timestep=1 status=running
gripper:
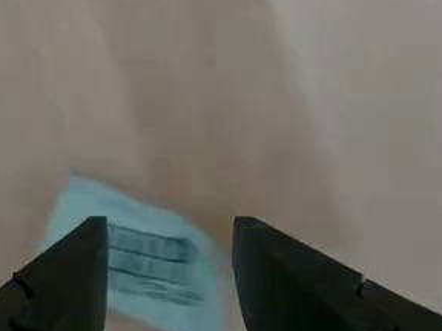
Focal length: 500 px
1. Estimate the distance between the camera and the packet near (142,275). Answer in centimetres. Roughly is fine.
Looks like 14 cm.
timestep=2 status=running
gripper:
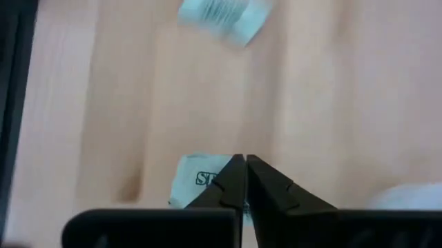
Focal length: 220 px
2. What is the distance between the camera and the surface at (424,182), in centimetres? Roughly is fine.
Close to 16 cm.
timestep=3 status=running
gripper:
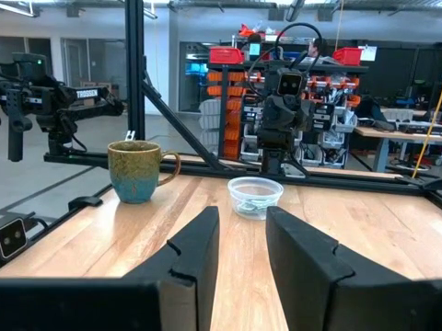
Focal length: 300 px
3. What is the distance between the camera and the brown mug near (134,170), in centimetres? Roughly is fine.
Looks like 54 cm.
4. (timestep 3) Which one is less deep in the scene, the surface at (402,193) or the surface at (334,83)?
The surface at (402,193) is nearer.
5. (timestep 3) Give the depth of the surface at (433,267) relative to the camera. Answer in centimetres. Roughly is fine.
That's 43 cm.
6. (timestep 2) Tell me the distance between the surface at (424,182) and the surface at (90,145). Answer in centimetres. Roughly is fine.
approx 24 cm
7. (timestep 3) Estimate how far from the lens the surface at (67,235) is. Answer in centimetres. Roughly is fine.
Maybe 45 cm.
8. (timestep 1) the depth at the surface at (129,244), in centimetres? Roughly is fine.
Depth: 14 cm.
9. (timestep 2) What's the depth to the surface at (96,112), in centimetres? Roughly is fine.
Depth: 16 cm.
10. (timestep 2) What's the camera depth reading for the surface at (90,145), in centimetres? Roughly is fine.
Around 16 cm.
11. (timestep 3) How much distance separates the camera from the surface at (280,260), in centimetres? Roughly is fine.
Somewhere near 9 cm.
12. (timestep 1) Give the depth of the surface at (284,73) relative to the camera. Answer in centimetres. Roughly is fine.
Close to 15 cm.
